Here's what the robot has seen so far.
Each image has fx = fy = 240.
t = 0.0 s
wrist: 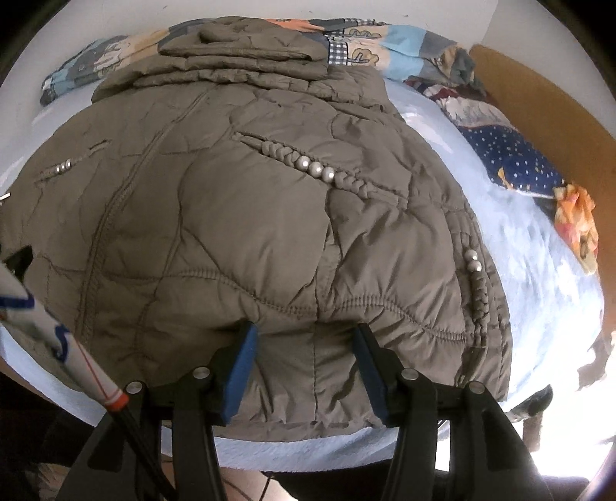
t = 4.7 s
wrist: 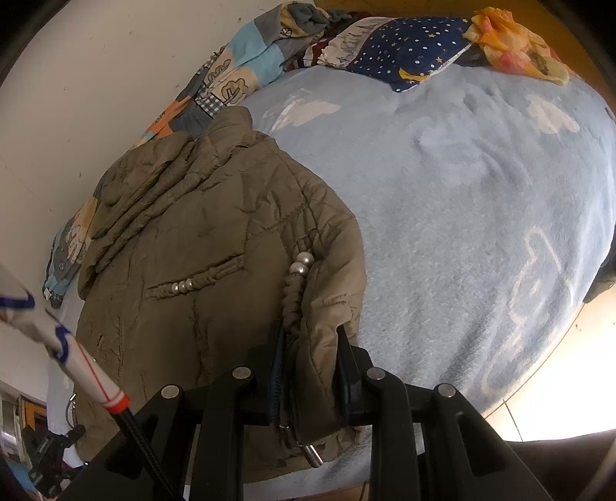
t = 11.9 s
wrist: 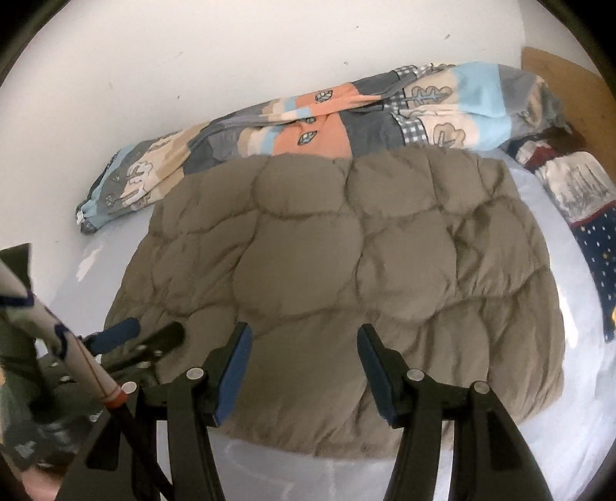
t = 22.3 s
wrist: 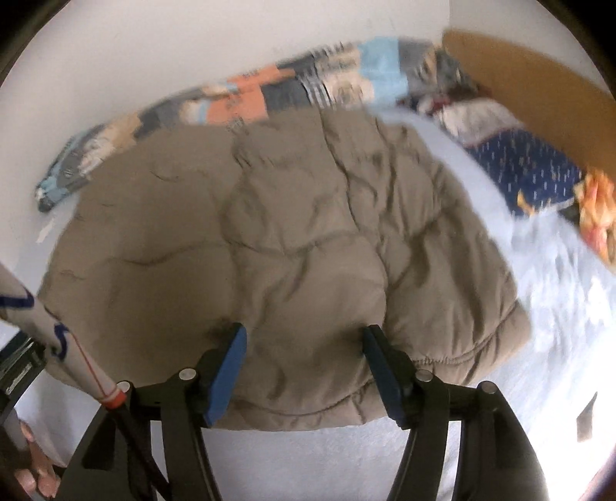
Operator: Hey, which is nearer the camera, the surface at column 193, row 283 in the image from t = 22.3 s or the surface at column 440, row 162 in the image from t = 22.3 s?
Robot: the surface at column 193, row 283 in the image from t = 22.3 s
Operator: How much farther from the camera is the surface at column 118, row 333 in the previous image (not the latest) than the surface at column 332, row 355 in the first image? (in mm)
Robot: 49 mm
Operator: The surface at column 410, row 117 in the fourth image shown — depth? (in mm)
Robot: 564 mm
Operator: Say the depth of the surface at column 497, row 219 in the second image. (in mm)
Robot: 141 mm
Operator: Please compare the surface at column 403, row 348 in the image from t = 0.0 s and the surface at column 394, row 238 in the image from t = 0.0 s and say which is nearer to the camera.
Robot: the surface at column 403, row 348 in the image from t = 0.0 s
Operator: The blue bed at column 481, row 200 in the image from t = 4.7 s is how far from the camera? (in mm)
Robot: 153 mm
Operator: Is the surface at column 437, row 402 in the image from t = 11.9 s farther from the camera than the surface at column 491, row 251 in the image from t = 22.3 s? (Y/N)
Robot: N
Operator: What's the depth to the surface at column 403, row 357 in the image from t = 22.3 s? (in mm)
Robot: 84 mm
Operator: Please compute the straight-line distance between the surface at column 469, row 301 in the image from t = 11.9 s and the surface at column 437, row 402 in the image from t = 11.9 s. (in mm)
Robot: 140 mm
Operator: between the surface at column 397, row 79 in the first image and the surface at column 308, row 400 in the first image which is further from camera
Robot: the surface at column 397, row 79 in the first image
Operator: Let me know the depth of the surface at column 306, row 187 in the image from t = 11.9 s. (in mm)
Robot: 225 mm
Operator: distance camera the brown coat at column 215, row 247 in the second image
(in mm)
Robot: 197 mm
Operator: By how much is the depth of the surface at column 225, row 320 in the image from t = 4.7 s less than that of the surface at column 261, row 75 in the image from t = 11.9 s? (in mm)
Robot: 544 mm
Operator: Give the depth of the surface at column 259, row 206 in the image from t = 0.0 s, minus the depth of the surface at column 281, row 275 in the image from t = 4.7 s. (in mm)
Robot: -24 mm
